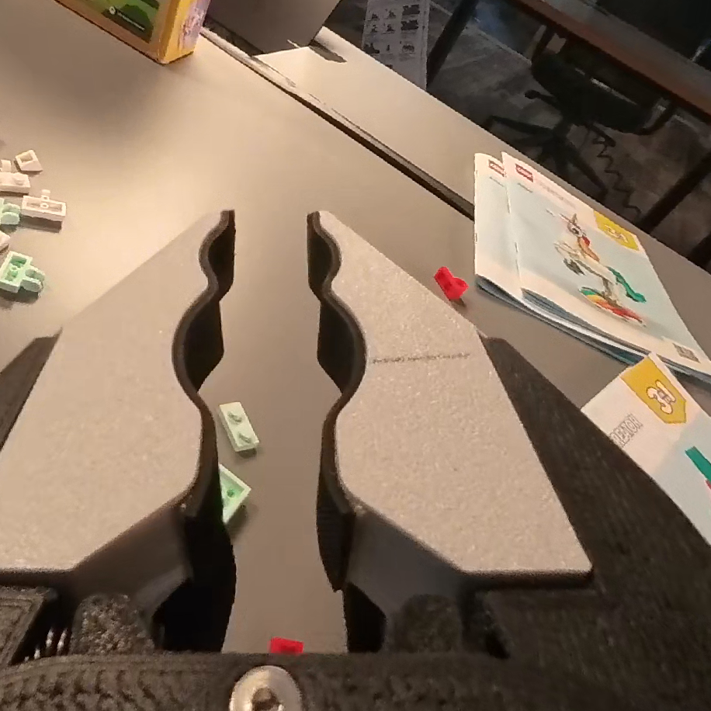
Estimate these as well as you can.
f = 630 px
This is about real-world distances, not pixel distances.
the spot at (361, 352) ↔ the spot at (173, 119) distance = 0.276 m
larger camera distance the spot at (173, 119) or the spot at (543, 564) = The spot at (173, 119)
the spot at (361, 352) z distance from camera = 0.095 m
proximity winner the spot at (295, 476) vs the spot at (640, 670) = The spot at (640, 670)
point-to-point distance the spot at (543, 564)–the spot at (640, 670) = 0.011 m
